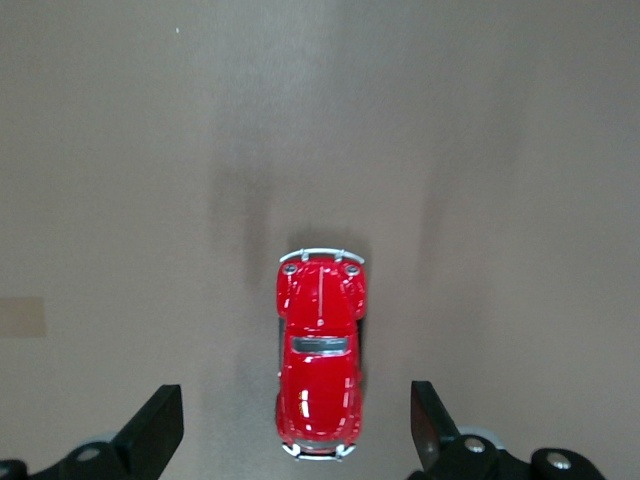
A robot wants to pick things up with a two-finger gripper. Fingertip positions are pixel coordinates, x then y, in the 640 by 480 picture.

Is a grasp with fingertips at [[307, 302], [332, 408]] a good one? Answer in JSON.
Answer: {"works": false, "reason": "too_narrow"}

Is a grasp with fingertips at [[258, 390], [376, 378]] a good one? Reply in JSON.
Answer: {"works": true}

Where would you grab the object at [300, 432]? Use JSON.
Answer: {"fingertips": [[262, 356], [377, 356]]}

